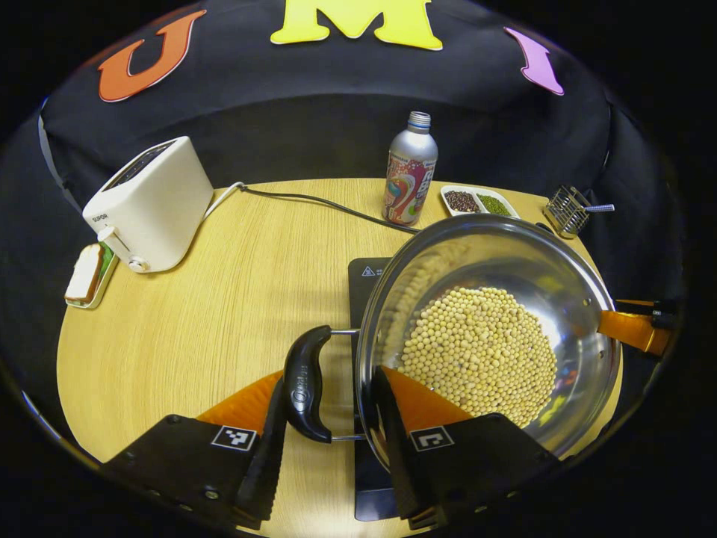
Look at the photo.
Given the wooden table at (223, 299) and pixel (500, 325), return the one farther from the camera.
wooden table at (223, 299)

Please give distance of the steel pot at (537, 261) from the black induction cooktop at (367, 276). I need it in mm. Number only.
198

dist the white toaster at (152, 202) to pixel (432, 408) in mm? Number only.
361

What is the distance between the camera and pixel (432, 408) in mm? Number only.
89

